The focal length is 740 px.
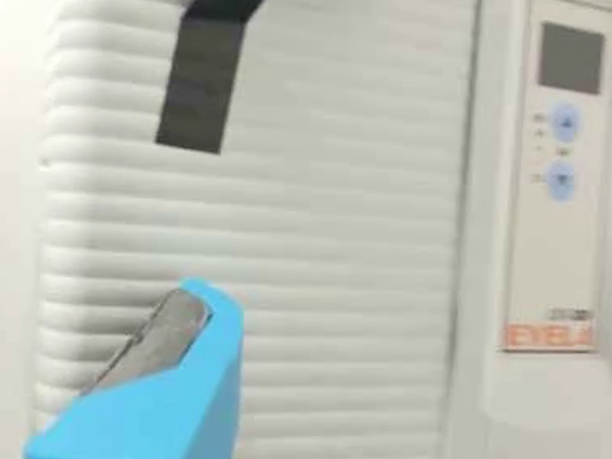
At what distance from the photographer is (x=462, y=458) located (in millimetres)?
292

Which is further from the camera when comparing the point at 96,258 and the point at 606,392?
the point at 606,392

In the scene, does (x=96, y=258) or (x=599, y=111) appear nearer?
(x=96, y=258)

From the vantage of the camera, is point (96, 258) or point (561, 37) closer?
point (96, 258)

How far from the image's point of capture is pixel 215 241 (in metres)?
0.247

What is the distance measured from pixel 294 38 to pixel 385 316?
10.5cm

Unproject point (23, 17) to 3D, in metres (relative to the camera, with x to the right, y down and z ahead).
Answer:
(-0.099, -0.075, 0.257)

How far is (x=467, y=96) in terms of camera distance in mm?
289

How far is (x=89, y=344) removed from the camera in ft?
0.760

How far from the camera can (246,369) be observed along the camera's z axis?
0.833 feet

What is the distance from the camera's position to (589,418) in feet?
1.056

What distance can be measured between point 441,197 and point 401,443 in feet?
0.307

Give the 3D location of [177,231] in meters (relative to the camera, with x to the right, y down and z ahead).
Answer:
(-0.042, 0.001, 0.242)

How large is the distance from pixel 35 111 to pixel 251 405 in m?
0.129

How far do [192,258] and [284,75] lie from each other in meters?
0.071

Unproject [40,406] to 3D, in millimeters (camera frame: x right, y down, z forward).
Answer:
(-85, 57, 233)

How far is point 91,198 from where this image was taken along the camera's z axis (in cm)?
23.0

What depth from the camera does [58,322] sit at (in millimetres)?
231

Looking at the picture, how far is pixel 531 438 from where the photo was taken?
0.308m

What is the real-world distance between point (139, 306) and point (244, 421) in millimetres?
56

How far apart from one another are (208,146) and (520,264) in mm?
141
